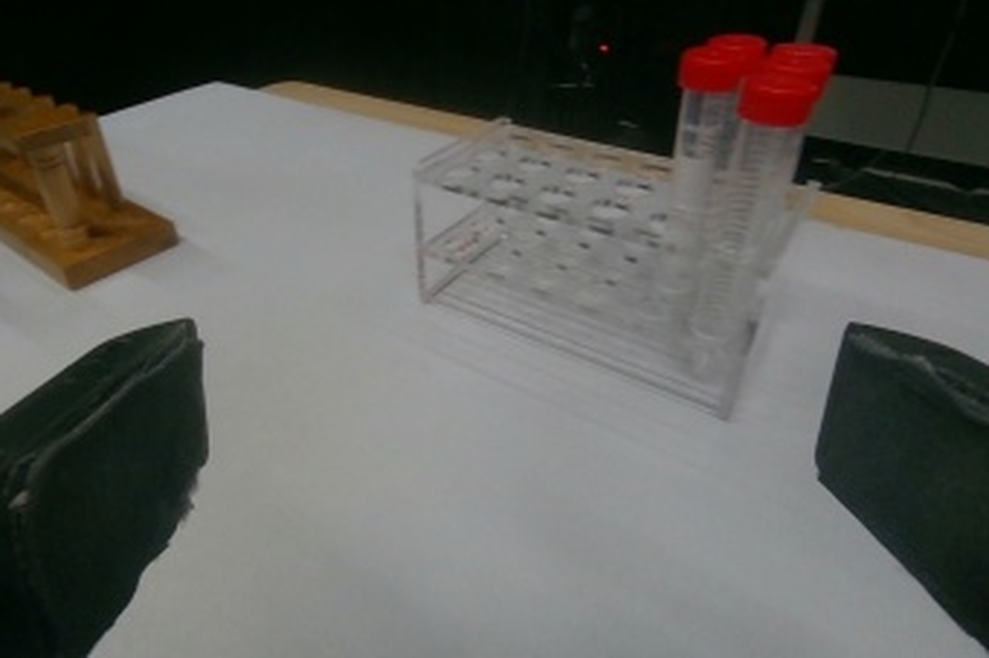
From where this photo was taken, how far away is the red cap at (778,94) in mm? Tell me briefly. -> It's roughly 199mm from the lens.
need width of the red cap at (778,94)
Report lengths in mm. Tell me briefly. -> I'd say 22mm.
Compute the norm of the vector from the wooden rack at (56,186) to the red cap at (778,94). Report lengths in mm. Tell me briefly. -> The distance is about 333mm.
